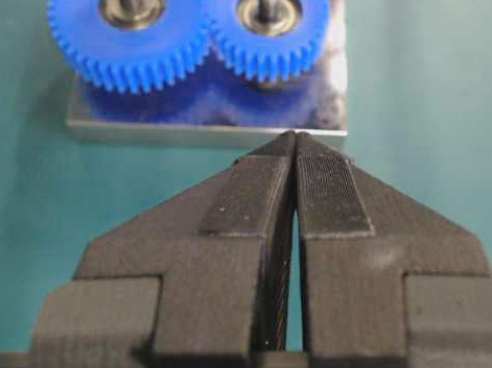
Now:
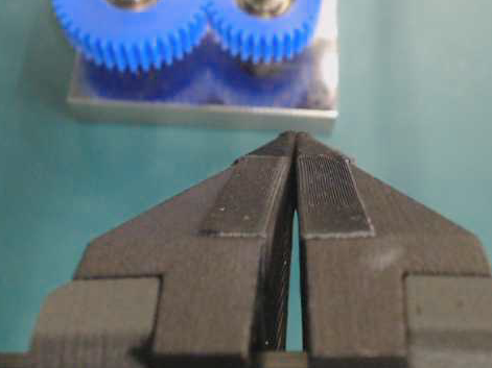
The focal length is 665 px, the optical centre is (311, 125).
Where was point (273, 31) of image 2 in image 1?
[278, 49]
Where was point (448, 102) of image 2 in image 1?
[462, 118]
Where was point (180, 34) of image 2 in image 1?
[182, 53]
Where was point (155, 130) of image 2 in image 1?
[158, 152]
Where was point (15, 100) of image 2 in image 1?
[13, 123]
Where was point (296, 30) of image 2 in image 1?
[302, 48]
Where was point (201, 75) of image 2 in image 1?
[205, 94]
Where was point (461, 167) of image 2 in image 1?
[476, 186]
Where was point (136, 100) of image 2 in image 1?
[138, 122]
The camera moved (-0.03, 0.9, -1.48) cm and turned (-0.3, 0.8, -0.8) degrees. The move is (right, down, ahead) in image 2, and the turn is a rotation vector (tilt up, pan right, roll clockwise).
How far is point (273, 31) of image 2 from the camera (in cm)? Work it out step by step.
In image 1: (278, 49)
Lens distortion: small
Without the rotation = (278, 49) rotated by (0.3, -0.8, 0.8) degrees = (270, 45)
Disparity in y = 45 - 31 = 14 px
Pixels from centre = 45 - 125 = -80 px
Depth = (focal length * move down - pixels from centre * move ahead) / disparity = (665 * 0.9 - (-80) * (-1.48)) / 14 = (598.5 - 118.4) / 14 = 480.1 / 14 = 34.3 cm
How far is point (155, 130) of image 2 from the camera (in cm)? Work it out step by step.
In image 1: (158, 152)
Lens distortion: small
Without the rotation = (158, 152) rotated by (0.3, -0.8, 0.8) degrees = (148, 146)
Disparity in y = 146 - 130 = 16 px
Pixels from centre = 146 - 125 = 21 px
Depth = (focal length * move down - pixels from centre * move ahead) / disparity = (665 * 0.9 - 21 * (-1.48)) / 16 = (598.5 - (-31.08)) / 16 = 629.58 / 16 = 39.3 cm
